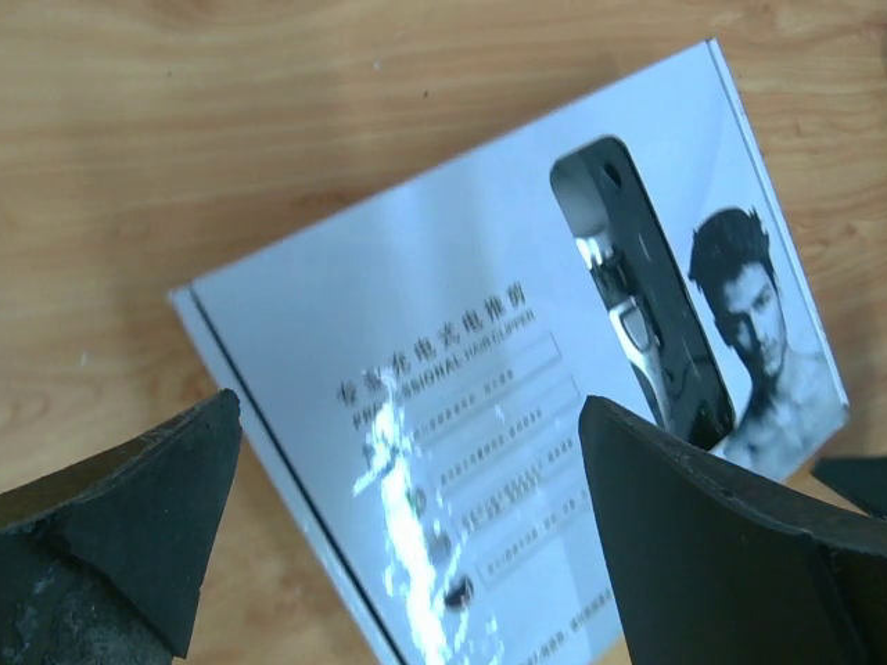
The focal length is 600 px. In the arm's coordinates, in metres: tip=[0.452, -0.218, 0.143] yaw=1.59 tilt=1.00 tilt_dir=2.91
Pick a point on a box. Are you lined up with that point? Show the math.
Box: pixel (516, 287)
Going straight down, the gripper lands at: (341, 398)
Offset right in the picture ~ 0.069 m
Offset up in the picture ~ 0.044 m
Picture right, in the arm's axes = (cos(yaw), sin(yaw)) = (cos(1.59), sin(1.59)) = (-0.019, 1.000)
Picture up, in the arm's axes = (-sin(yaw), cos(yaw)) = (-1.000, -0.019)
Move = offset right * picture right + offset up * picture up = 0.069 * (-0.019, 1.000) + 0.044 * (-1.000, -0.019) = (-0.045, 0.068) m
New position = tip + move = (0.452, -0.218) + (-0.045, 0.068) = (0.407, -0.150) m
Distance to move = sqrt((-0.045)**2 + 0.068**2) = 0.082 m
Lined up (within 0.02 m)? 0.082 >= 0.02, so no
